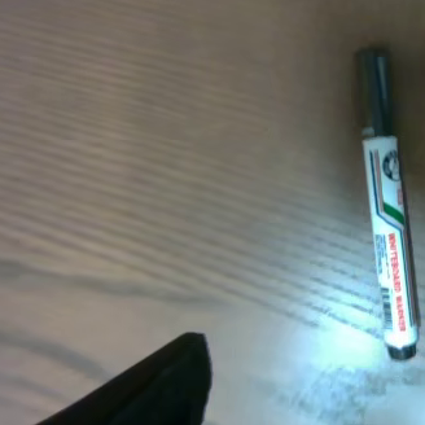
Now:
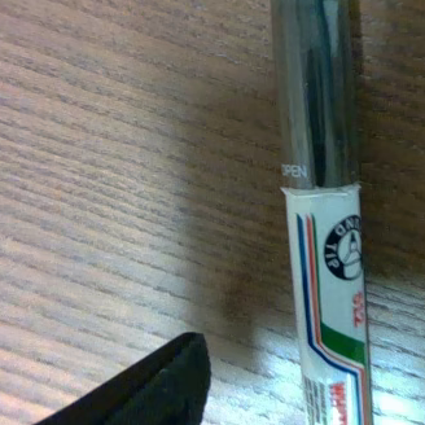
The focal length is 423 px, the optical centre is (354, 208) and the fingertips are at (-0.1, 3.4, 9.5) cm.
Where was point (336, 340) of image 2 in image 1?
[391, 211]
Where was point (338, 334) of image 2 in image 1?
[392, 208]
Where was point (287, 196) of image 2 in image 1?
[364, 143]
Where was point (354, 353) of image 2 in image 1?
[400, 218]
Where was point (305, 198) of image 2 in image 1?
[373, 141]
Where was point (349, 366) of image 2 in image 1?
[397, 225]
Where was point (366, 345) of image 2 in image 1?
[405, 217]
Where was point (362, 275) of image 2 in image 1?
[401, 179]
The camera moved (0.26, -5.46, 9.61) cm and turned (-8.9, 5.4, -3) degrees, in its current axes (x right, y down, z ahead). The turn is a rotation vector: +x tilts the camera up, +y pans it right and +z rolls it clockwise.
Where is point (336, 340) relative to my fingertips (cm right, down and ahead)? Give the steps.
Match in image 1: (391, 211)
Lens distortion: small
Corrected for the turn = (391, 211) rotated by (8.9, -5.4, 3) degrees = (353, 146)
Shift in y = 146 − 340 = -194 px
Pixels from centre = 146 − 208 = -62 px
Depth = (focal length × move down − pixels from centre × move ahead) ÷ shift = (423 × (-5.46) − (-62) × 9.61) ÷ (-194) = (-2309.58 − (-595.82)) ÷ (-194) = -1713.76 ÷ (-194) = 8.8 cm
Right of the camera = (x − centre x) × depth ÷ focal length = (336 − 354) × 8.8 ÷ 423 = -0.4 cm
Down from the camera = (y − centre y) × depth ÷ focal length = (340 − 208) × 8.8 ÷ 423 = 2.7 cm
Offset = (right, down, depth) − fingertips = (-0.4, 2.7, 8.8) − (-0.1, 3.4, 9.5) = (-0.3, -0.7, -0.7) cm
Is that point where the fingertips would close? yes
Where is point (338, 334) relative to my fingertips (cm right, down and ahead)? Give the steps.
Match in image 1: (392, 208)
Lens distortion: small
Corrected for the turn = (392, 208) rotated by (8.9, -5.4, 3) degrees = (354, 143)
Shift in y = 143 − 334 = -191 px
Pixels from centre = 143 − 208 = -65 px
Depth = (focal length × move down − pixels from centre × move ahead) ÷ shift = (423 × (-5.46) − (-65) × 9.61) ÷ (-191) = (-2309.58 − (-624.65)) ÷ (-191) = -1684.93 ÷ (-191) = 8.8 cm
Right of the camera = (x − centre x) × depth ÷ focal length = (338 − 354) × 8.8 ÷ 423 = -0.3 cm
Down from the camera = (y − centre y) × depth ÷ focal length = (334 − 208) × 8.8 ÷ 423 = 2.6 cm
Offset = (right, down, depth) − fingertips = (-0.3, 2.6, 8.8) − (-0.1, 3.4, 9.5) = (-0.2, -0.8, -0.7) cm
Is that point where the fingertips would close? yes
